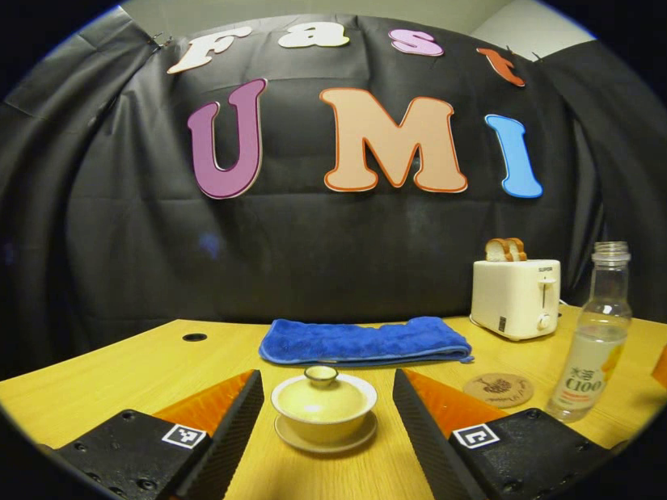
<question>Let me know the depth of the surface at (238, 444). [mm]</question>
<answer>75 mm.</answer>
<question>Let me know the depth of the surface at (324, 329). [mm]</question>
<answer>450 mm.</answer>
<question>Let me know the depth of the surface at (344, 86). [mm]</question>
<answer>552 mm.</answer>
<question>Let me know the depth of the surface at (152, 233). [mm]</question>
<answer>552 mm.</answer>
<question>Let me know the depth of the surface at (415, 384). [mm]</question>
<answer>113 mm.</answer>
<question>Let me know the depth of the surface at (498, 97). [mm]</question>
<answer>539 mm.</answer>
